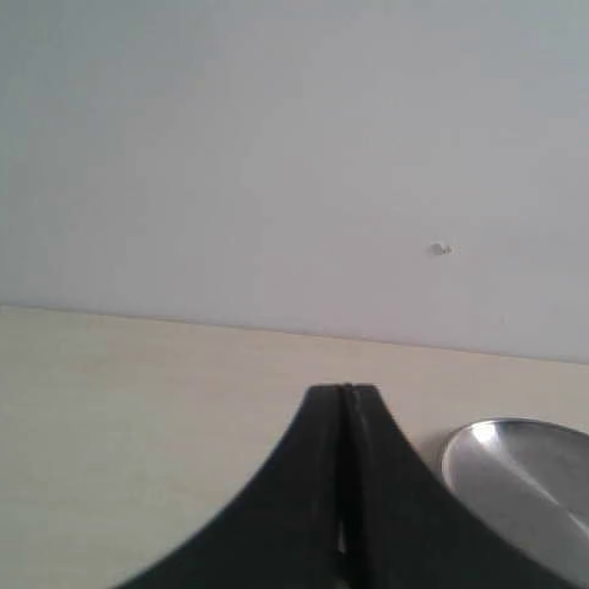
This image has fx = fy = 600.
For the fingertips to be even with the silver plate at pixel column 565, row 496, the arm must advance 11 in.
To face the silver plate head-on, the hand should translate 7 in right and 10 in down.
